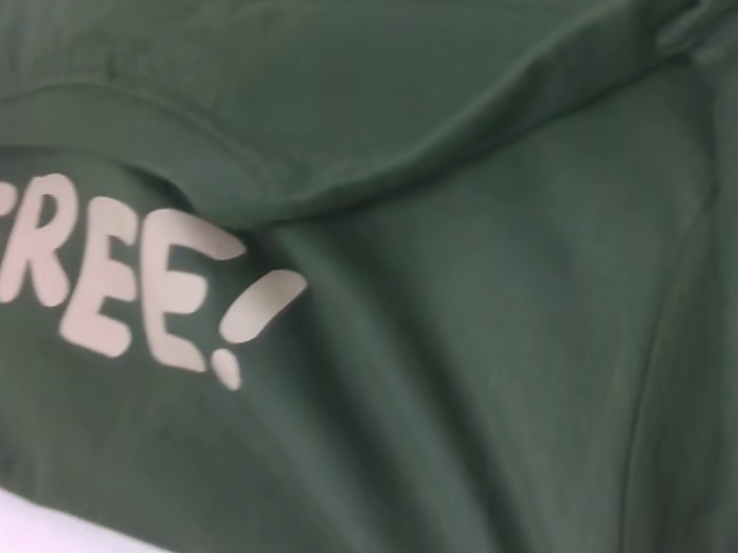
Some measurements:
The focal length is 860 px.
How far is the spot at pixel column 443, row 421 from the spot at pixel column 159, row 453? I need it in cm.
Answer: 9.8
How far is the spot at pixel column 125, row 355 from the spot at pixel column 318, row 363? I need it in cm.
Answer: 7.6
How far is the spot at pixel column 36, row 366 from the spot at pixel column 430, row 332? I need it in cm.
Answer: 14.7
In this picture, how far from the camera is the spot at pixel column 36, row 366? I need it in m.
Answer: 0.309
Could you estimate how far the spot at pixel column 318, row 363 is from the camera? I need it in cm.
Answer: 26.5
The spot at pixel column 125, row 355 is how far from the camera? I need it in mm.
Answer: 299
